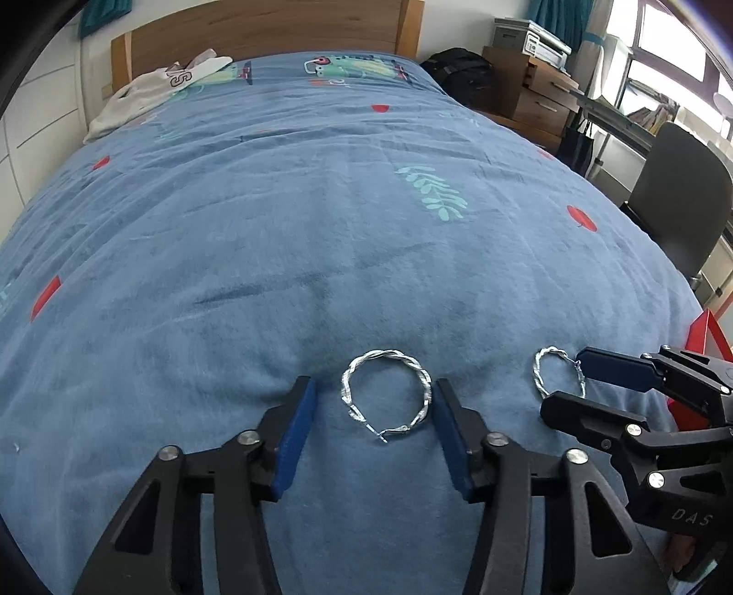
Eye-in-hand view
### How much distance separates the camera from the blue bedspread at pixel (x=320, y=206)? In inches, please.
7.3

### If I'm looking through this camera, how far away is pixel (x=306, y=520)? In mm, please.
76

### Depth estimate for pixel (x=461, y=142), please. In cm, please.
33.7

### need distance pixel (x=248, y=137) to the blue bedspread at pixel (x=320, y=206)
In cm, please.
20.2

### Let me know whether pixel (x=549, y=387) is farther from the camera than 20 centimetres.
no

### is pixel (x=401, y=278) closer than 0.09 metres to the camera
no

